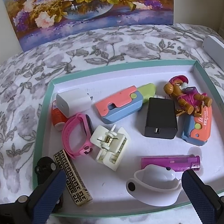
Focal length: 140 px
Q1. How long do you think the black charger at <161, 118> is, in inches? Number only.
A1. 2.2

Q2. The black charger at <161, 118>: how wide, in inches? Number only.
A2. 1.6

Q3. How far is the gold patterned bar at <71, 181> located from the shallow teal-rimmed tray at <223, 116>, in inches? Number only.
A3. 9.5

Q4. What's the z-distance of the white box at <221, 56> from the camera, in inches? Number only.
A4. 9.2

